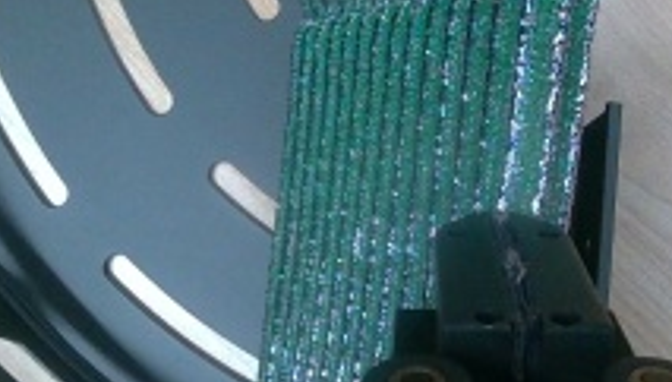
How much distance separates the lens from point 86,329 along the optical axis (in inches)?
8.04

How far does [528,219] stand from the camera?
0.362 ft

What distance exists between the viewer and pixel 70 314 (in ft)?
0.673

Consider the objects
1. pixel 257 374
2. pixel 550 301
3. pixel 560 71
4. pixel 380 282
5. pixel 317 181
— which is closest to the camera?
pixel 550 301

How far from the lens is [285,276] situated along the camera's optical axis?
0.582ft

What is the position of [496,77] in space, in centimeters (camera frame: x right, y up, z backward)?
(2.7, 1.9, -11.5)

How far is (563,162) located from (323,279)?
0.244 feet

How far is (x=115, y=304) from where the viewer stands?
0.668 ft

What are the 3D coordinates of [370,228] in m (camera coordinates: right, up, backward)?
(0.008, -0.008, -0.150)

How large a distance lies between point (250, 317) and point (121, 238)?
0.043 metres

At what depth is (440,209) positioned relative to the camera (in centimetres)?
12.8

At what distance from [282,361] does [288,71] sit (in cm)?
8.1

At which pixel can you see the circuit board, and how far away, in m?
[424,162], 0.133 m

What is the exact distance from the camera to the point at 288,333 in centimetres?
17.4

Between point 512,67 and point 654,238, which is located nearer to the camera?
point 512,67

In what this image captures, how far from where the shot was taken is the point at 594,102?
18.7cm

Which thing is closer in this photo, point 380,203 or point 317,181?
point 380,203

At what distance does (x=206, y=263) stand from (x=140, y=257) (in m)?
0.019
